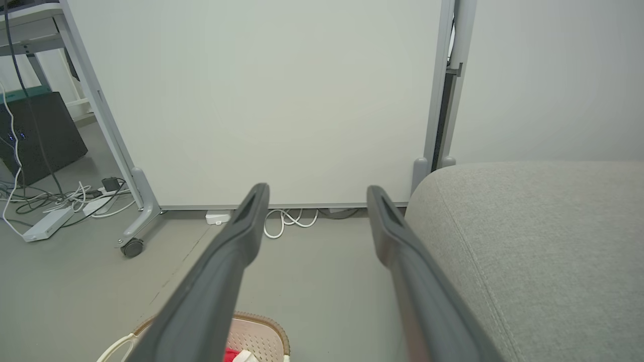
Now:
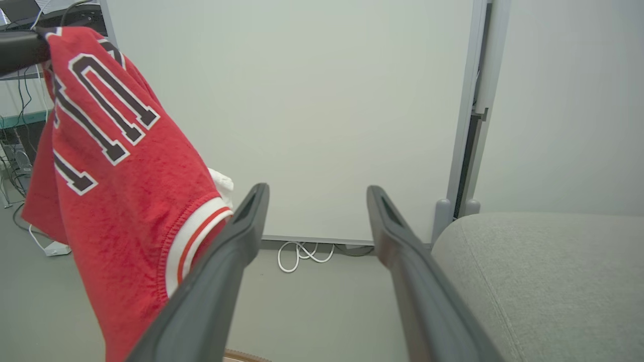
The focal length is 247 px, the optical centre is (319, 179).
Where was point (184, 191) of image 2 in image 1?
moved
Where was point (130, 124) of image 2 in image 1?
moved
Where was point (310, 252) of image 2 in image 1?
[294, 218]
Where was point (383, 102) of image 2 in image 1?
[358, 60]
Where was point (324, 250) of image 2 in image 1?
[308, 215]
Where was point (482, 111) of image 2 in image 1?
[456, 67]
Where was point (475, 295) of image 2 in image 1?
[445, 237]
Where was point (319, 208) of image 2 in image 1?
[301, 174]
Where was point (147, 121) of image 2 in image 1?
moved
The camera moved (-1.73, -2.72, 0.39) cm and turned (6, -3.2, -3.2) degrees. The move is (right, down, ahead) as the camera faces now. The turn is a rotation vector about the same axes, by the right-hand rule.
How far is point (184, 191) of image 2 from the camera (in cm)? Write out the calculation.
In image 1: it moved, so can't triangulate
Depth ~ 17.8 cm
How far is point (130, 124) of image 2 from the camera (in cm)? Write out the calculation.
In image 1: it moved, so can't triangulate
Depth ~ 16.3 cm
